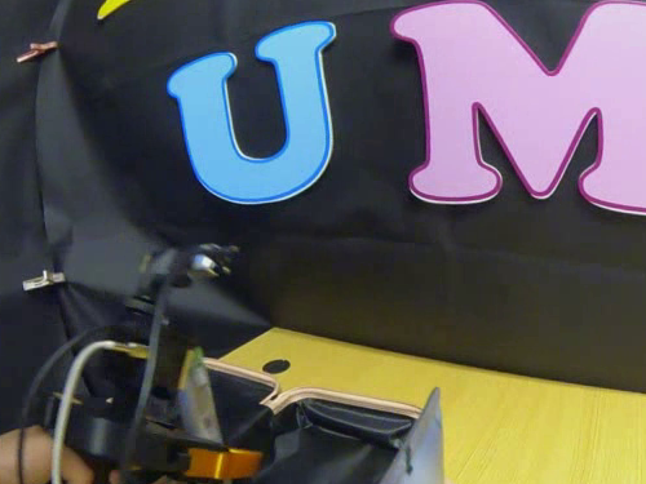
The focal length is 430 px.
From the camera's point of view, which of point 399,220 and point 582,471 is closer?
point 582,471

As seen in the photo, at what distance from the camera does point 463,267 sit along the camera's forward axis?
552mm

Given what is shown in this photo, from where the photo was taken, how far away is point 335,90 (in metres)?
0.551

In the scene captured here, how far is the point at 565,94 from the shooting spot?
1.288 feet

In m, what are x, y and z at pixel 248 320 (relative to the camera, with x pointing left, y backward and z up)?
(0.168, -0.899, -0.192)

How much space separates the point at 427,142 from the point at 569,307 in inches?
12.34

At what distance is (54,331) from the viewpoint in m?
0.855

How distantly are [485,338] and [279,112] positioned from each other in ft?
1.654

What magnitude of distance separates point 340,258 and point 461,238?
0.210 meters

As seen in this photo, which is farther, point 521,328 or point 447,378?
point 447,378

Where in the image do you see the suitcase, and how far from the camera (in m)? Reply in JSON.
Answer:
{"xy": [317, 430], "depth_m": 0.523}

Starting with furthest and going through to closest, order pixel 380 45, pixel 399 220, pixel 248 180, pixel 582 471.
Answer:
pixel 248 180 → pixel 399 220 → pixel 380 45 → pixel 582 471

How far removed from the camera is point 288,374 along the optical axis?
0.730 metres

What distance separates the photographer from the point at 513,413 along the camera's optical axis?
496 millimetres

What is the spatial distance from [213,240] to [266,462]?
50.2 centimetres

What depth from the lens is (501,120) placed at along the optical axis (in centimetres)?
44.5

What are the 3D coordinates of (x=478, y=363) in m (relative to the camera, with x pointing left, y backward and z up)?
(-0.254, -0.617, -0.222)

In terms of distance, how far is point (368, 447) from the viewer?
1.540 ft
